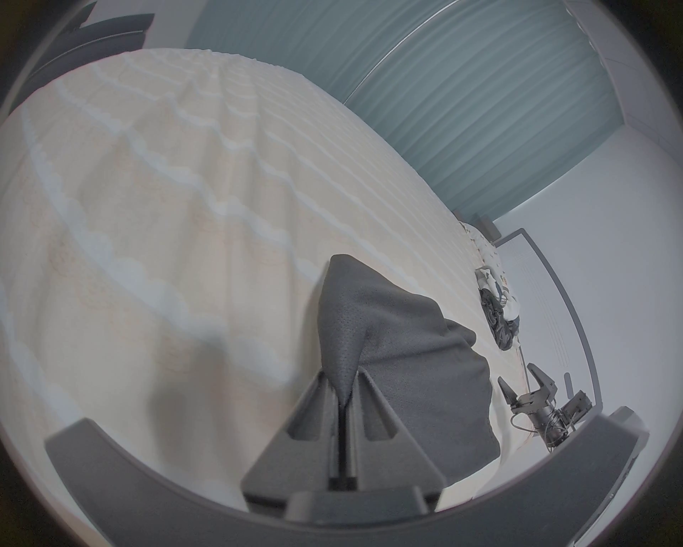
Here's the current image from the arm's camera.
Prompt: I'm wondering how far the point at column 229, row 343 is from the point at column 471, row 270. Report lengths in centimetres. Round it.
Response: 81

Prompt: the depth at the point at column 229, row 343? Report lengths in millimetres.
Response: 81

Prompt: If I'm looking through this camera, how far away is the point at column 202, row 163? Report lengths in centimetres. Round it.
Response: 11

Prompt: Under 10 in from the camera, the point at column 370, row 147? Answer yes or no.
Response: No

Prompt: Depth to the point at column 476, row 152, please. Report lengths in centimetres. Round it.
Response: 110

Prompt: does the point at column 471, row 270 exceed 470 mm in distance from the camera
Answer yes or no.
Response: Yes

